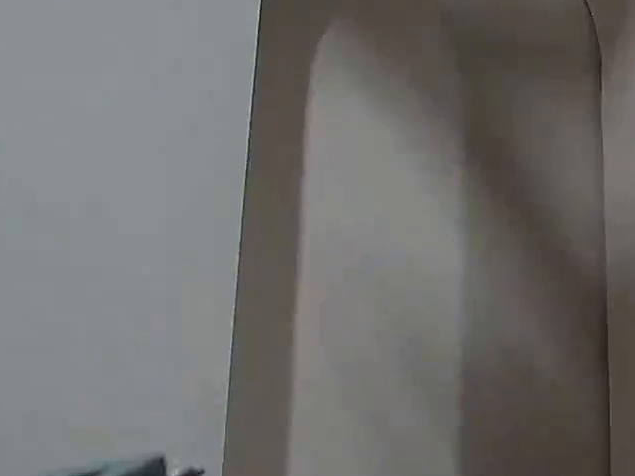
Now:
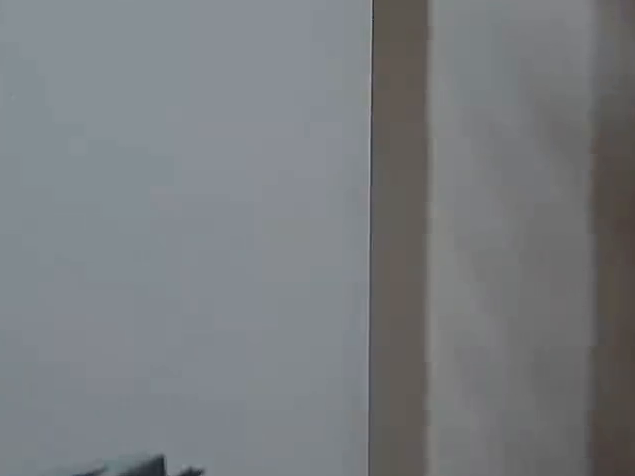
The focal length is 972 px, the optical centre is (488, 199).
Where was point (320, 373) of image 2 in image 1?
out of view
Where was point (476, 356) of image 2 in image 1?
out of view
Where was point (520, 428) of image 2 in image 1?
out of view
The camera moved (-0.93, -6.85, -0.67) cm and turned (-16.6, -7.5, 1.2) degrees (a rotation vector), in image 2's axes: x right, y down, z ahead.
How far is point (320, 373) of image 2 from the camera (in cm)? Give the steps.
In image 1: out of view, so can't triangulate
Depth ~ 136.0 cm
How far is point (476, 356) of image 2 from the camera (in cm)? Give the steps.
In image 1: out of view, so can't triangulate
Depth ~ 166.4 cm
